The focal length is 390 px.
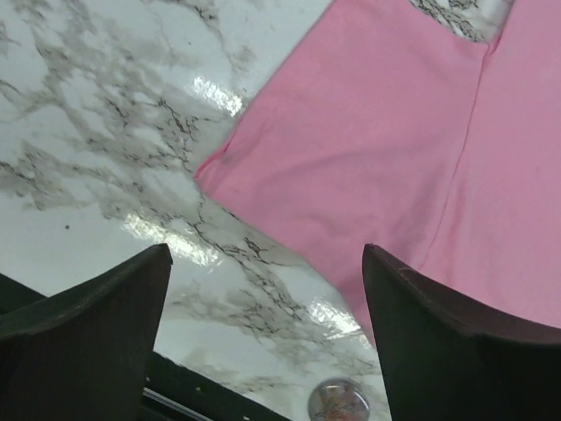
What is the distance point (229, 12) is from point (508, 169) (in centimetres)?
22.2

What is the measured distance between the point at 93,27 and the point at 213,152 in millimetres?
114

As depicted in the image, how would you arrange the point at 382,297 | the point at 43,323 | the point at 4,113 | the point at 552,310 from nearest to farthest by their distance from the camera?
the point at 43,323 → the point at 382,297 → the point at 4,113 → the point at 552,310

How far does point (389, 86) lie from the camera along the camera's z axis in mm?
266

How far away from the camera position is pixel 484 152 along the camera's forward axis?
0.891ft

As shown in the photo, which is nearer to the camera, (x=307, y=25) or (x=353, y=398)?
(x=307, y=25)

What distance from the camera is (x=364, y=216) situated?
0.898 ft

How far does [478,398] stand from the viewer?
6.5cm

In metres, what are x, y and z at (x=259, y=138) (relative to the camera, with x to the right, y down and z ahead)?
(-0.015, -0.049, 0.267)

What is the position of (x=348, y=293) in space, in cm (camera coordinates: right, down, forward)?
(4.9, 5.9, 27.9)

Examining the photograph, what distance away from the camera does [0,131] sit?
0.261 meters

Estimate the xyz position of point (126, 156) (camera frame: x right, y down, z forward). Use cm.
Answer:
(-10.5, -3.7, 26.5)

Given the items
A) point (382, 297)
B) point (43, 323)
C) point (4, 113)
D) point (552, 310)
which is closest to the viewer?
point (43, 323)

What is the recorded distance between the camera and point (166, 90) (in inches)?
10.30

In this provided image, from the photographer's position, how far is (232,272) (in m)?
0.275

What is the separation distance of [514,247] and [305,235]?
151 mm

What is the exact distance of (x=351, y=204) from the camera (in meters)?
0.273

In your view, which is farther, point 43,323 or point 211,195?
point 211,195

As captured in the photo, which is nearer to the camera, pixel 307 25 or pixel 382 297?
pixel 382 297

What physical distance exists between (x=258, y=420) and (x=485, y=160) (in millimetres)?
249

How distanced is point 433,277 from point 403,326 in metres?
0.192

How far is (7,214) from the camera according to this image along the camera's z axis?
0.266 meters

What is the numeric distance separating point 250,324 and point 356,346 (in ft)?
0.259
